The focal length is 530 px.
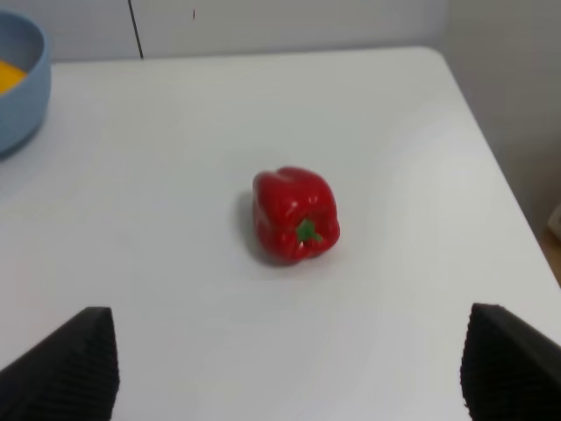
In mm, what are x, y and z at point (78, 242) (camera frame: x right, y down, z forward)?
(-186, 26, 494)

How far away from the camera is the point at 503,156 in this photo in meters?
0.927

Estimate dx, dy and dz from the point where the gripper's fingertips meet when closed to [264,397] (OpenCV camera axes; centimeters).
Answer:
(-1.5, 10.6, 27.6)

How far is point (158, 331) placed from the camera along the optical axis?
43.3 cm

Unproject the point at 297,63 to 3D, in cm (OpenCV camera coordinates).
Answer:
(2.5, -19.5, 68.8)

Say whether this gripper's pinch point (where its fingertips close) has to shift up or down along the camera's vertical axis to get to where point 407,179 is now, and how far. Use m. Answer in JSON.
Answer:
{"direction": "up", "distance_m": 0.066}

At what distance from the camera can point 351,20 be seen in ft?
2.222

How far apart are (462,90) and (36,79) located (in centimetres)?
58.5

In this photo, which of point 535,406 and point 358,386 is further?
point 358,386

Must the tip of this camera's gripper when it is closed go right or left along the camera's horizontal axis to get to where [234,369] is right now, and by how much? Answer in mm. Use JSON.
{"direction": "left", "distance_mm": 39}

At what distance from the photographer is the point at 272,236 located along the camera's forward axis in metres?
0.451

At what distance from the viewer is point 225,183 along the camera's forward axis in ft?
1.785

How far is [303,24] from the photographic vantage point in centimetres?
67.4

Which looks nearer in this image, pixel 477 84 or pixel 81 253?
pixel 81 253

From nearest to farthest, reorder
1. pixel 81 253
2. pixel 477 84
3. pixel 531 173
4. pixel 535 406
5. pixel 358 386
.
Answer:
pixel 535 406, pixel 358 386, pixel 81 253, pixel 477 84, pixel 531 173

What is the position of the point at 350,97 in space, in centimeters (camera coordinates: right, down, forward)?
(8.7, -14.0, 63.9)

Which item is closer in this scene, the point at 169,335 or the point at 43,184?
the point at 169,335

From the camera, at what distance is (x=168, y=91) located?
650mm

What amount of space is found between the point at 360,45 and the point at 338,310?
0.408 meters

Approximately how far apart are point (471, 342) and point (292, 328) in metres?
0.325

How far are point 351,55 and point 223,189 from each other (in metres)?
0.286

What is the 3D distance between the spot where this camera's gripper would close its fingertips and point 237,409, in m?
0.295

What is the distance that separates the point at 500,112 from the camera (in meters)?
0.846

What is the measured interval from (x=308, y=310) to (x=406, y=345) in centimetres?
8.3

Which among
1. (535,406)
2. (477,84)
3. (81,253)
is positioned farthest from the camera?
(477,84)

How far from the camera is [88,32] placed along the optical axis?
2.124ft

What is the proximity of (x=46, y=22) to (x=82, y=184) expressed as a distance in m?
0.227
